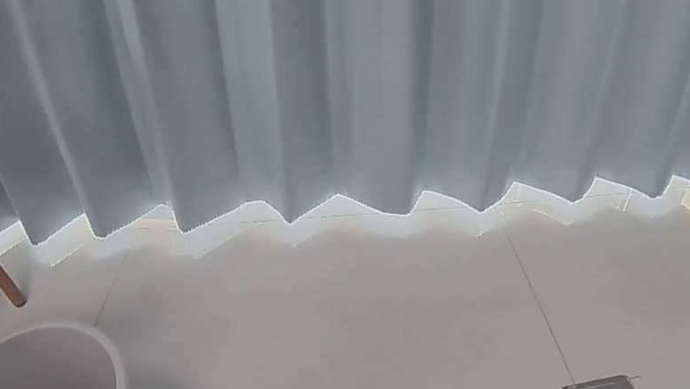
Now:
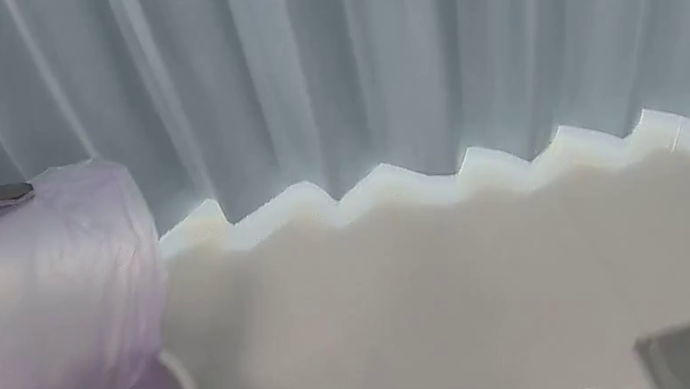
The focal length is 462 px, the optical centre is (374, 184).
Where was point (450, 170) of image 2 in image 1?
[403, 208]
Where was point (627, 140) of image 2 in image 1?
[578, 202]
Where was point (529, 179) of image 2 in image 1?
[480, 223]
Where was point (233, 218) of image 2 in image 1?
[185, 225]
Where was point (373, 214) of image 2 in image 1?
[324, 238]
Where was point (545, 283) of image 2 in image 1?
[483, 324]
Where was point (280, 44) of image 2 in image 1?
[259, 59]
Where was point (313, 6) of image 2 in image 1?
[296, 28]
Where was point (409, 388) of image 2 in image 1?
out of view
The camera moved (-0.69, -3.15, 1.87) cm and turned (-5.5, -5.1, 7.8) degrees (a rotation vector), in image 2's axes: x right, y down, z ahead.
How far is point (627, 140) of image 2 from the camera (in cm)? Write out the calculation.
Match in image 1: (578, 202)
Lens distortion: too large to triangulate
Depth ~ 91.8 cm
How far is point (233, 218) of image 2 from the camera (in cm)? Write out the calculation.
Match in image 1: (185, 225)
Lens distortion: too large to triangulate
Depth ~ 91.7 cm
